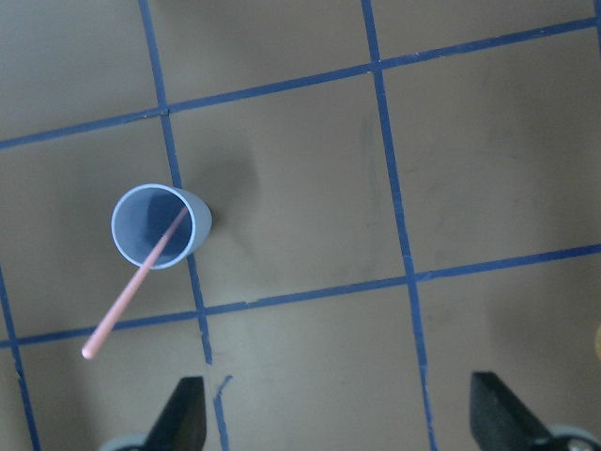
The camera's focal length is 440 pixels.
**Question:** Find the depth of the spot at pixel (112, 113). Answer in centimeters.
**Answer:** 50.2 centimeters

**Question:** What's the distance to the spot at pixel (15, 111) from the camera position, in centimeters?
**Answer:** 51.1 centimeters

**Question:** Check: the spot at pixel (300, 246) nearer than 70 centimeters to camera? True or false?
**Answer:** true

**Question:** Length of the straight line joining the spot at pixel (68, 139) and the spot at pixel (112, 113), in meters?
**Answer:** 0.062 meters

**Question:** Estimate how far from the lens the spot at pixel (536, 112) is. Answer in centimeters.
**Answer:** 46.8 centimeters

